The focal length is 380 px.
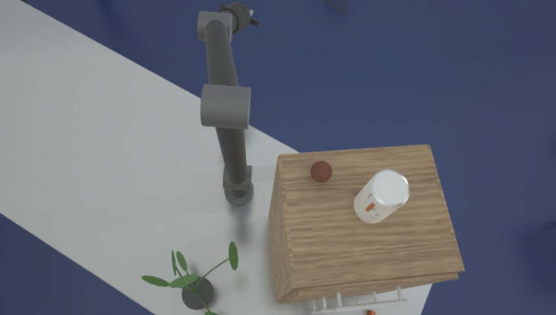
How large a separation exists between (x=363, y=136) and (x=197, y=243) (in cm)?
154.3

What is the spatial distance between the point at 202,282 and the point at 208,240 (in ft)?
0.51

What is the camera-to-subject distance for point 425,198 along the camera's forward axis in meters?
0.75

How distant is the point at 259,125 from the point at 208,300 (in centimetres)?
150.3

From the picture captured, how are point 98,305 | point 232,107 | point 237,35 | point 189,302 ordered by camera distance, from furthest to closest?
point 237,35 > point 98,305 > point 189,302 > point 232,107

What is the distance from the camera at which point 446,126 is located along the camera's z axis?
2510mm

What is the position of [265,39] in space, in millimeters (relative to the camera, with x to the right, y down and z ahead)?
(-86, -837, 2694)

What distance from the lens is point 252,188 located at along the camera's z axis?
1233 mm

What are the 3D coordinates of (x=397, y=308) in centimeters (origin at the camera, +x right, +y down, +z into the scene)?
(36.4, 45.7, 115.1)

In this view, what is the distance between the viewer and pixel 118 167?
1.27m

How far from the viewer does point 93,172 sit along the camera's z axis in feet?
4.12

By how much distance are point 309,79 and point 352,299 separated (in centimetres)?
172.6

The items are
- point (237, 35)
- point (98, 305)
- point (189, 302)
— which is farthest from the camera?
point (237, 35)

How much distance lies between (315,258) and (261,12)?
245.3 cm

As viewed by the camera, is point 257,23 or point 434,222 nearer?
point 434,222

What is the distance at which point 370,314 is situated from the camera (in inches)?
43.96

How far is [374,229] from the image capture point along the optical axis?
720 mm

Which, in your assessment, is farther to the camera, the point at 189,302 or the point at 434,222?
the point at 189,302

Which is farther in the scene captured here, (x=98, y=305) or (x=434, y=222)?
(x=98, y=305)

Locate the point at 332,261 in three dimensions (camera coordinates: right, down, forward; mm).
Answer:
(100, 190, 692)

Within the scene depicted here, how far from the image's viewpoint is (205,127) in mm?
1347

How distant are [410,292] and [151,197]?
0.88 meters

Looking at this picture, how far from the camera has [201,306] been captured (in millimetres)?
1045
